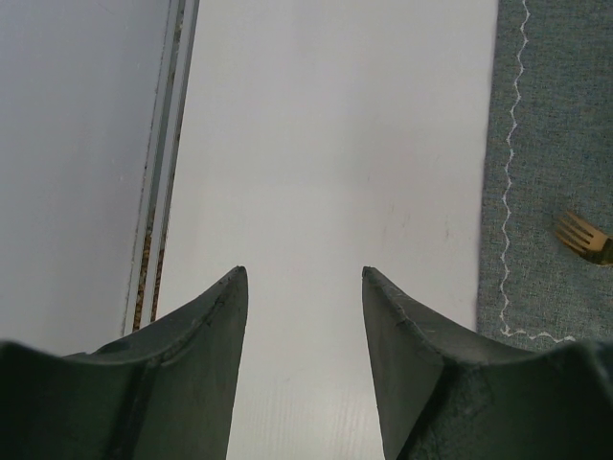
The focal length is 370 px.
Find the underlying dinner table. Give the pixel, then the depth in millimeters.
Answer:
(325, 143), 330 millimeters

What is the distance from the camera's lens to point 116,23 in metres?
0.36

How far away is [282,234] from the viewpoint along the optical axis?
13.11 inches

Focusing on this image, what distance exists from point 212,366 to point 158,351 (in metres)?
0.03

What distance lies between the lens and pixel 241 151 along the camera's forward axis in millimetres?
348

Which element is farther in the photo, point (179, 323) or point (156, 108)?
point (156, 108)

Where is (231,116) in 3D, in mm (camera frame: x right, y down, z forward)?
(-74, -108, 353)

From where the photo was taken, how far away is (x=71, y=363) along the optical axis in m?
0.04

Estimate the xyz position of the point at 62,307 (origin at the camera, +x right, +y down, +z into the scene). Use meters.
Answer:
(-0.227, 0.071, 0.340)

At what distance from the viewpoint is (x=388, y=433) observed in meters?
0.10

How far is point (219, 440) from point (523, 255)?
10.52 inches

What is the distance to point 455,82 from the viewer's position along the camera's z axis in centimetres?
30.8

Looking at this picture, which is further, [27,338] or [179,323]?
[27,338]

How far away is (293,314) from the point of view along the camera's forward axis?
1.068ft

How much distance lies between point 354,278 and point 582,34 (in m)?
0.26

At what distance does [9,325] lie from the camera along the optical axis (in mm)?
295

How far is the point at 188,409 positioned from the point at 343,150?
277 mm

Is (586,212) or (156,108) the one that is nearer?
(586,212)
